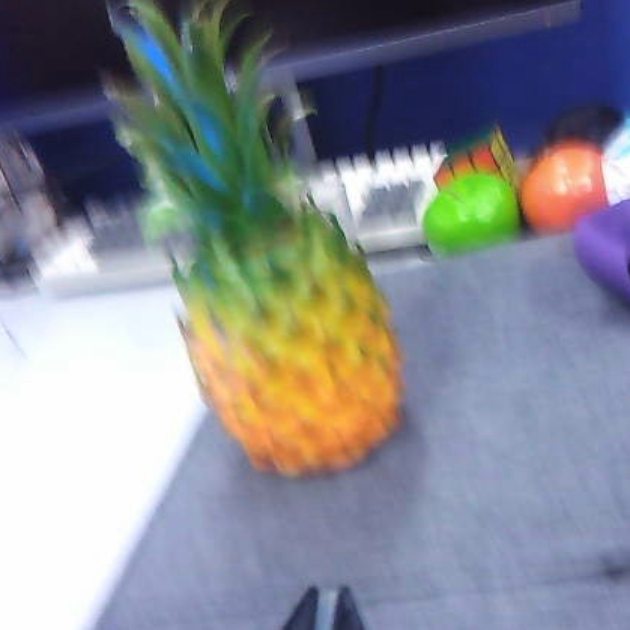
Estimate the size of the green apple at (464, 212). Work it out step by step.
Physical size ≈ 7.4 cm
Opposite edges: (424, 223), (515, 200)
Apparent size = sqrt((515 - 424)^2 + (223 - 200)^2) = 94 px
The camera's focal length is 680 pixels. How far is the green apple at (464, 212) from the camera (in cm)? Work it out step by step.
Distance = focal length * physical size / apparent size = 680 * 7.4 / 94 = 53.5 cm
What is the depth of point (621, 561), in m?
0.26
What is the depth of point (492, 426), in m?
0.35
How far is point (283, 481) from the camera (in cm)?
34.7
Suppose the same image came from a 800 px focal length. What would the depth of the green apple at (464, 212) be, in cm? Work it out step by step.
Distance = focal length * physical size / apparent size = 800 * 7.4 / 94 = 63.0 cm
